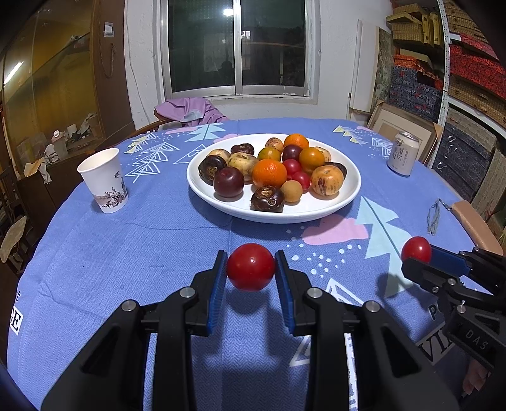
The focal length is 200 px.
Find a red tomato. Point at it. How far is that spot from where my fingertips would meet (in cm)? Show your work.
Where the fingertips would meet: at (249, 259), depth ≈ 13.1 cm
Red tomato: at (250, 267), depth ≈ 10.6 cm
Forward = object depth − fingertip depth = 10.6 − 13.1 = -2.5 cm
Right of the fingertips ≈ 0.1 cm
Down from the fingertips ≈ -0.2 cm
Straight-line distance = √(forward² + right² + down²) = √((-2.5)² + 0.1² + (-0.2)²) = 2.5 cm
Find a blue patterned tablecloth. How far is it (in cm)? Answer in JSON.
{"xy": [126, 253], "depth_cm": 18.9}
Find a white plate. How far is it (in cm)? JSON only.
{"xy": [316, 211], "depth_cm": 18.4}
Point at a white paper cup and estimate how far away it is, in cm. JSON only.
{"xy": [104, 180], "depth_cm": 21.3}
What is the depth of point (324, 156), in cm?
27.2
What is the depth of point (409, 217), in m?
0.227
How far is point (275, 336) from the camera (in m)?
0.129
